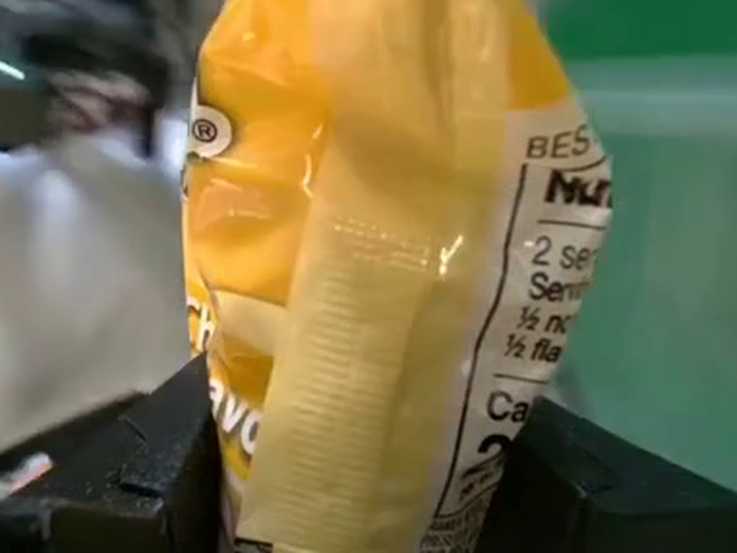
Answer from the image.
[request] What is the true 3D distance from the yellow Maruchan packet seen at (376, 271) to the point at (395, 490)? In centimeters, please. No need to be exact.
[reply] 2 cm.
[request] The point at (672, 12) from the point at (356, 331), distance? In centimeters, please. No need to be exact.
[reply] 35 cm.
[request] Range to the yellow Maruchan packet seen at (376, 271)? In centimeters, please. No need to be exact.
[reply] 6 cm.
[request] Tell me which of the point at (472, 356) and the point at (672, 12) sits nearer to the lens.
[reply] The point at (472, 356).
